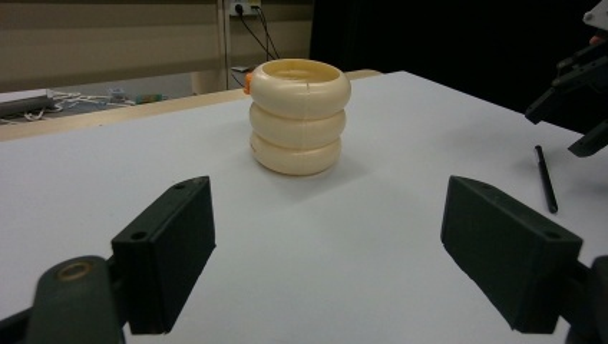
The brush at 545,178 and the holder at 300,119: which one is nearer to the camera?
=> The holder.
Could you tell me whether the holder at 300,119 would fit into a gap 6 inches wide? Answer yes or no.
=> Yes.
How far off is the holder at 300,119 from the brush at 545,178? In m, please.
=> Around 0.298 meters.
